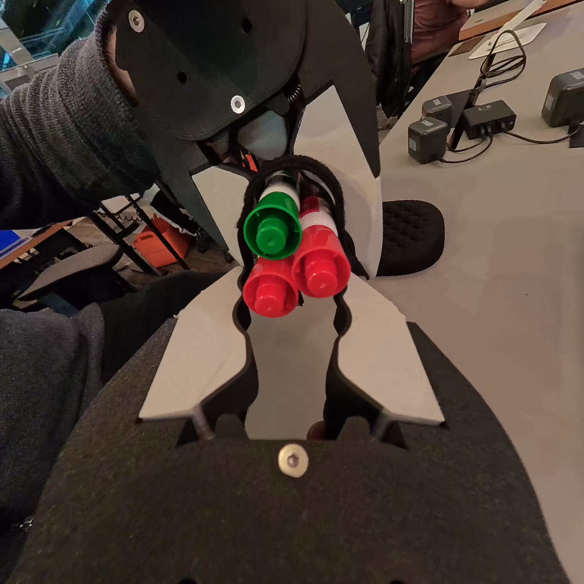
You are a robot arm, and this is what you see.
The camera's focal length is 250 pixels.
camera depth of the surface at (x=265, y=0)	8 centimeters
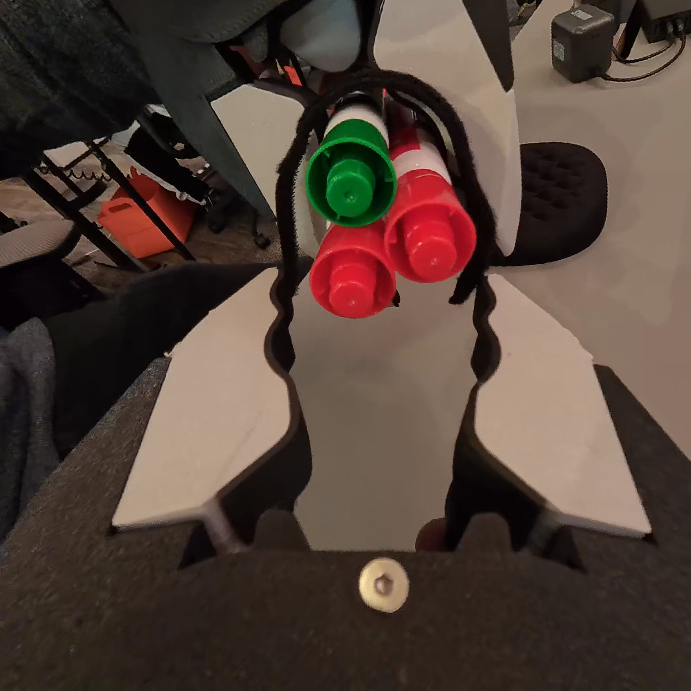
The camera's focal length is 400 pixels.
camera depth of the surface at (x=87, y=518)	7 centimeters
